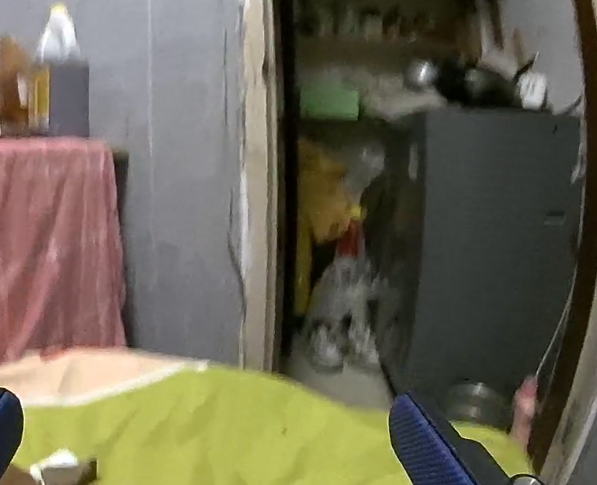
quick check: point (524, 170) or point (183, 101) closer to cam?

Point (183, 101).

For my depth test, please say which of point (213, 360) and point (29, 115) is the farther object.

Point (213, 360).

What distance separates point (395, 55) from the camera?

About 184.0 cm.

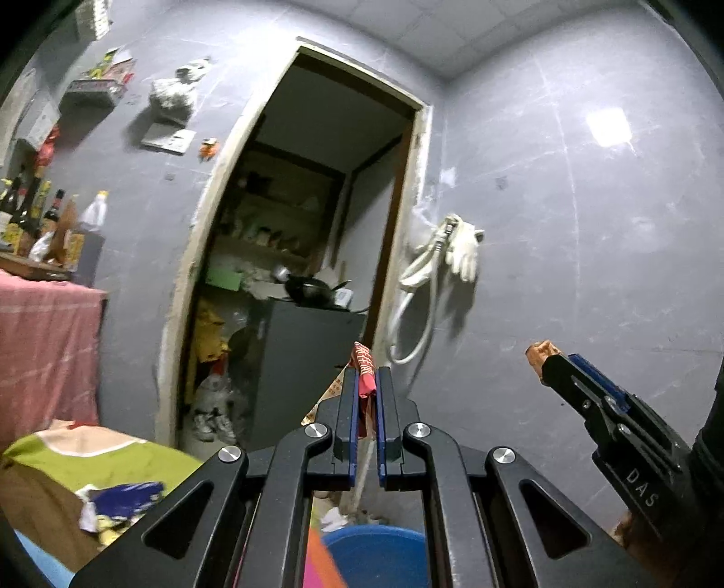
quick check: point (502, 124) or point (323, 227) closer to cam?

Point (502, 124).

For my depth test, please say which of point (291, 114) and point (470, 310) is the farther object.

Point (291, 114).

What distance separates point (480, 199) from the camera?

About 88.7 cm.

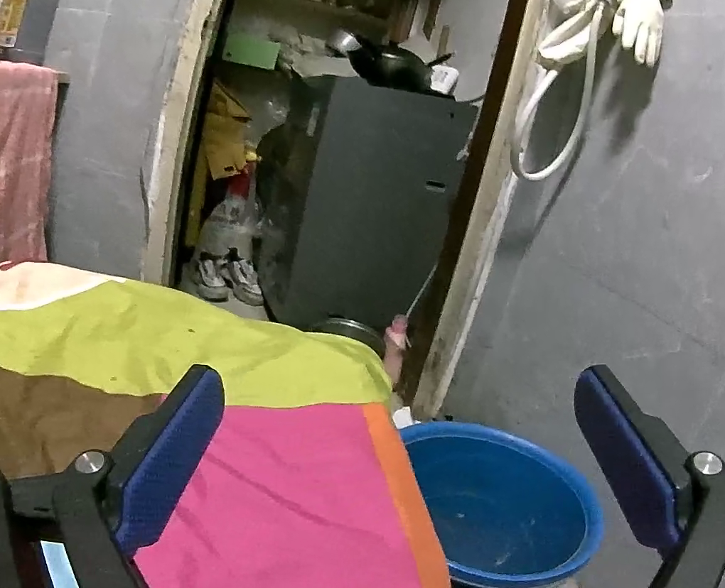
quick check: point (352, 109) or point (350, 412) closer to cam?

Point (350, 412).

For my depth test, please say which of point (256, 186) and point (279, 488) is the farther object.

Point (256, 186).

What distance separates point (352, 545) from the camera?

About 23.8 cm.

